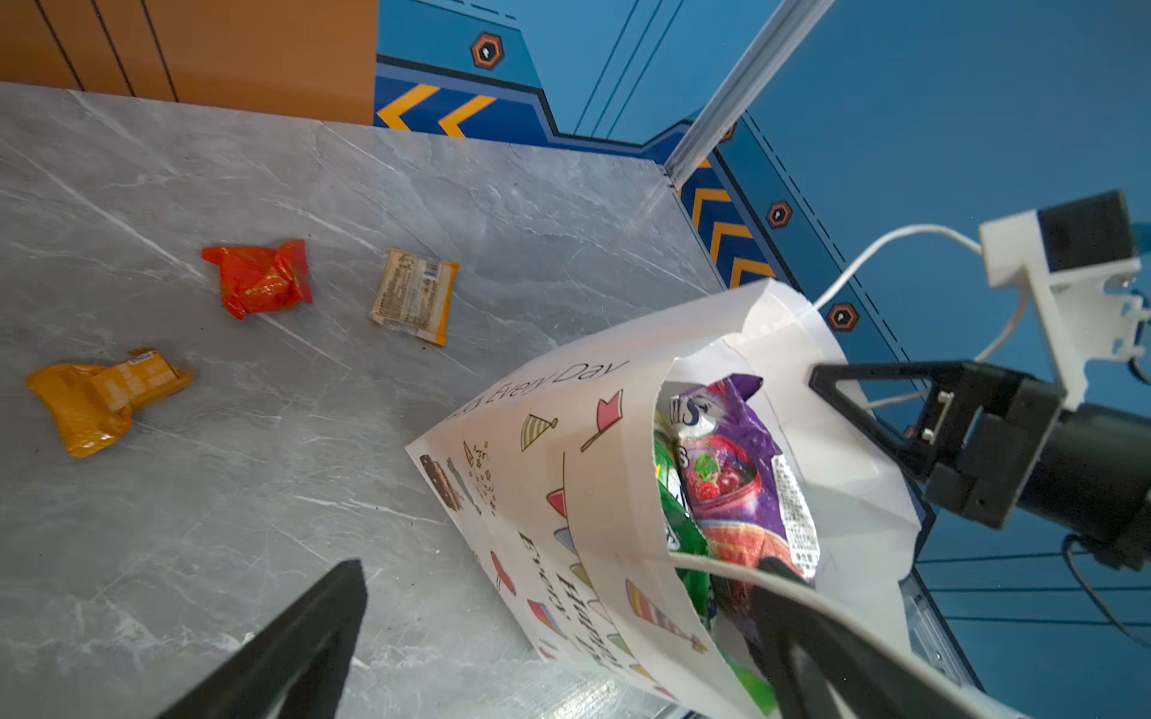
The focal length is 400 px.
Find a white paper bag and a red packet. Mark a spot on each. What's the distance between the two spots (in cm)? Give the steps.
White paper bag: at (561, 498), depth ≈ 16.8 cm
Red packet: at (261, 277), depth ≈ 36.3 cm
Offset in the image plane ≈ 29.5 cm
Depth offset = 36.3 - 16.8 = 19.5 cm
Straight-line distance = sqrt(offset in the image plane^2 + depth offset^2) = sqrt(29.5^2 + 19.5^2) = 35.4 cm
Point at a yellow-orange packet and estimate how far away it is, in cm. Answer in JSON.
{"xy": [99, 396], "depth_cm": 29.8}
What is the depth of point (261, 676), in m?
0.06
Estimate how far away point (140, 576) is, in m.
0.28
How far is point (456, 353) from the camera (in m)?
0.45
